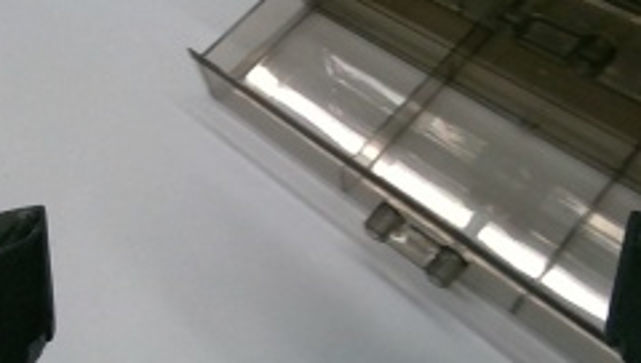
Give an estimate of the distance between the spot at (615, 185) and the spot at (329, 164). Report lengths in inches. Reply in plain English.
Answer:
From the spot at (615, 185) to the spot at (329, 164) it is 3.9 in.
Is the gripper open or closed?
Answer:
It is open
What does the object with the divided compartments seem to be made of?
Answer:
It seems to be made of see-through, smoky-tinted plastic.
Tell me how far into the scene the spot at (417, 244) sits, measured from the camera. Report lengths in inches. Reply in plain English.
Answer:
The camera sees the spot at (417, 244) at a depth of 7.5 in.
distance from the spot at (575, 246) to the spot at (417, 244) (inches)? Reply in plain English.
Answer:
The 3D distance between the spot at (575, 246) and the spot at (417, 244) comes to 2.2 in.
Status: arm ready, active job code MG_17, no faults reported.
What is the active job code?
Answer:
MG_17
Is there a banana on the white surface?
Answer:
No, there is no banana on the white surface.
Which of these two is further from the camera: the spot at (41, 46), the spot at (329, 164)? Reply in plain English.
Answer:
Of the pair the spot at (41, 46) and the spot at (329, 164), the one farther out is the spot at (41, 46).
